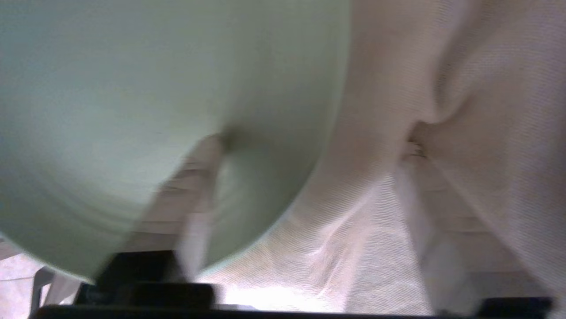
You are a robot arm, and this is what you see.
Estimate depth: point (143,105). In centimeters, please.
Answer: 11.9 centimeters
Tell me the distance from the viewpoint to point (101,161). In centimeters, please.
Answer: 12.7 centimeters
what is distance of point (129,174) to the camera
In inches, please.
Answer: 5.1 inches
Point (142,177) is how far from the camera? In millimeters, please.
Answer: 129 millimeters
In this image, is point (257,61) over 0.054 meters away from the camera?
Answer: Yep
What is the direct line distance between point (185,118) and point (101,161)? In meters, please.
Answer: 0.045 meters
